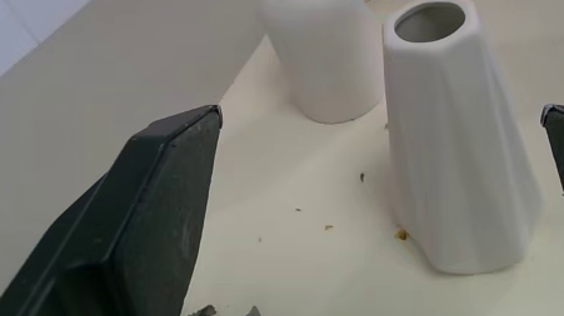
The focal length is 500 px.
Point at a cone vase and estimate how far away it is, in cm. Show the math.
Pixel: (453, 146)
Edge pixels: (390, 158), (513, 116)
Apparent size = sqrt((513 - 390)^2 + (158 - 116)^2) = 130 px
True size: about 6.3 cm
Depth = focal length * true size / apparent size = 500 * 6.3 / 130 = 24.2 cm
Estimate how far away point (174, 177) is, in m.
0.08
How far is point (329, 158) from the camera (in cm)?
38.0
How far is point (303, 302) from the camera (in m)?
0.29
